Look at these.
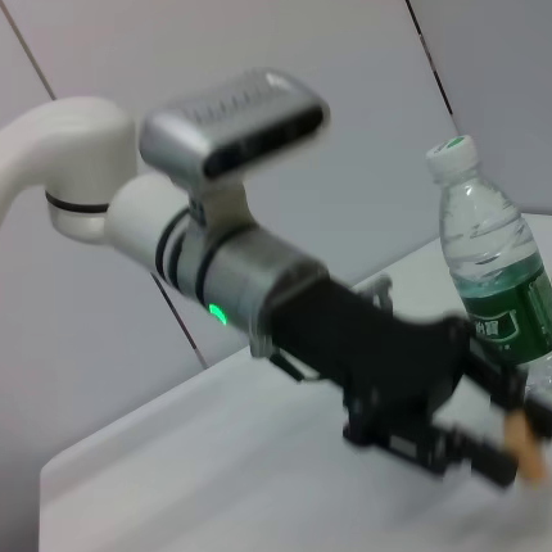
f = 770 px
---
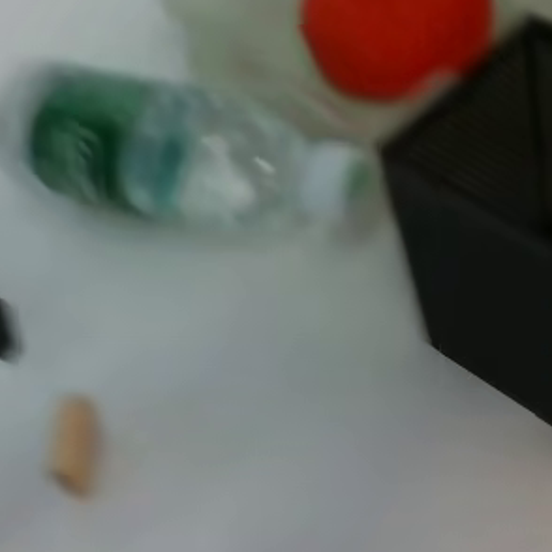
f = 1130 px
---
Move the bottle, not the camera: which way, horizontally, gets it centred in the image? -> right
